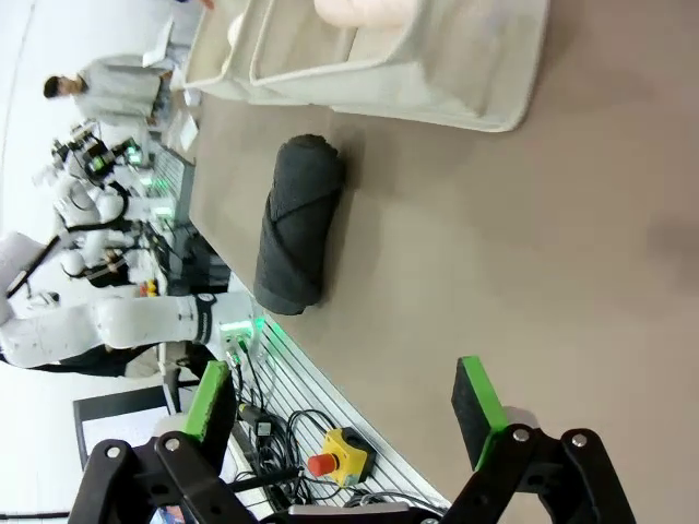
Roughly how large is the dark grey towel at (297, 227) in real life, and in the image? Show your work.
Physical size ≈ 20.9 cm
Opposite edges: (281, 314), (316, 136)
Size in pixels = sqrt((316 - 281)^2 + (314 - 136)^2) = 181 px
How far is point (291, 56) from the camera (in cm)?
42.1
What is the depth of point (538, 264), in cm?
26.8
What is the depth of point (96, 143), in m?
0.804
